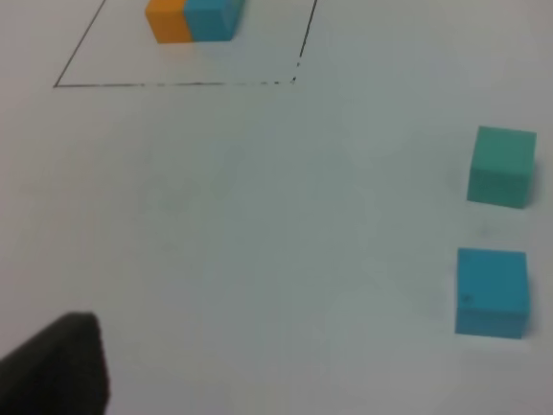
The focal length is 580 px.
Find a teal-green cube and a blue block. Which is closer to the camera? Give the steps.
Teal-green cube: at (503, 155), depth ≈ 38.7 cm
Blue block: at (493, 297), depth ≈ 33.4 cm
Compare the depths: 33.4 < 38.7
Closer to the camera: blue block
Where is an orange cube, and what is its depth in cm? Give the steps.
Position in the image: (165, 8)
Edge pixels: (147, 16), (183, 14)
Size in pixels = √((183 − 147)² + (16 − 14)²) = 36 px
True size ≈ 3.6 cm
Depth = focal length × true size ÷ size in pixels = 580 × 3.6 ÷ 36 = 58.0 cm
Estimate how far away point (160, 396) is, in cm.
35.6
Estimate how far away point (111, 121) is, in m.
0.521
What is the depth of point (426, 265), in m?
0.388
